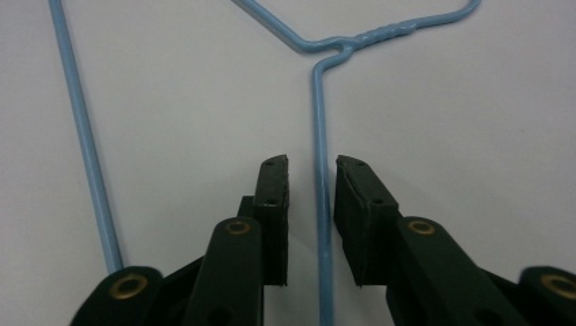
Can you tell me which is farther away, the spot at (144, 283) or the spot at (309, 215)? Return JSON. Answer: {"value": "spot at (309, 215)"}
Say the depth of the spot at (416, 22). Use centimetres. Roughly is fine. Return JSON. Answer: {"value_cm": 14}
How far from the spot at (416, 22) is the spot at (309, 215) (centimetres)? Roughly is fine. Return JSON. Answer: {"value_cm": 10}
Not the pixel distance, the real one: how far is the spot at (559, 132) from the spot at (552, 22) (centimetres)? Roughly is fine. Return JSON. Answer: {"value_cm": 6}
